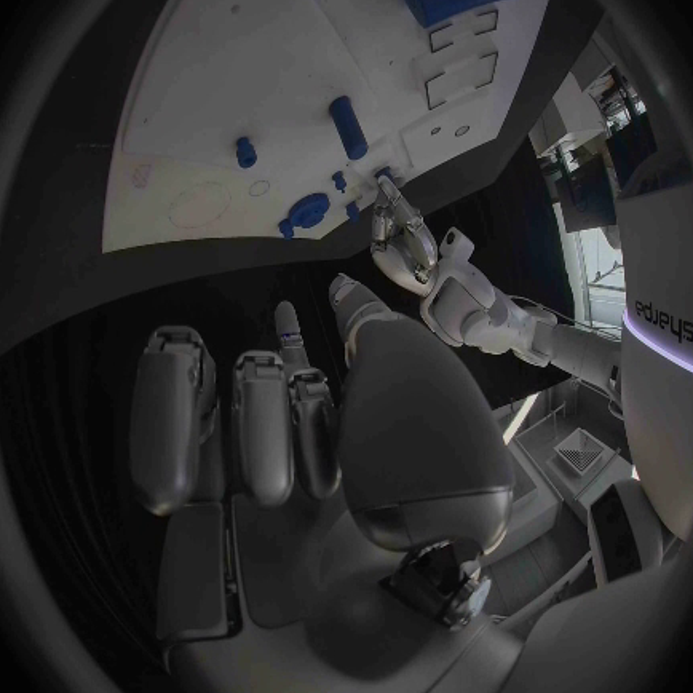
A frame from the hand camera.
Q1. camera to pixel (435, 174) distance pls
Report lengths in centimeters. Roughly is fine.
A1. I'd say 35 centimeters.

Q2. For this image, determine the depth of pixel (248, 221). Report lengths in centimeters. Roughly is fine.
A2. Around 23 centimeters.

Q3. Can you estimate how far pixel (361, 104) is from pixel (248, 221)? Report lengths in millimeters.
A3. They're about 178 millimeters apart.

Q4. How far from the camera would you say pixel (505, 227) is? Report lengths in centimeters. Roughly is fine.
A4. 91 centimeters.

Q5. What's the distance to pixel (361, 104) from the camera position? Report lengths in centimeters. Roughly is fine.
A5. Maybe 12 centimeters.

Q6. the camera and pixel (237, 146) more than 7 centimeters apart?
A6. Yes

